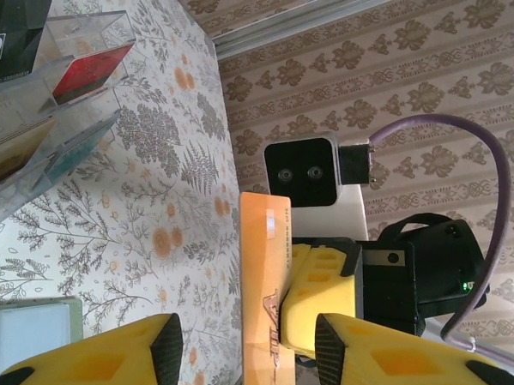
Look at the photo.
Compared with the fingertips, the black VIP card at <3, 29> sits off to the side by 12 cm left.
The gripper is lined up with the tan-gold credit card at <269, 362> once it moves 1 cm right and 3 cm down.
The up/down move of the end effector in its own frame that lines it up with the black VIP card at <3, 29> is 8 cm up.
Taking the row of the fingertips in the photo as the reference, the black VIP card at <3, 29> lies above it.
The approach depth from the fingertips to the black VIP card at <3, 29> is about 11 cm.
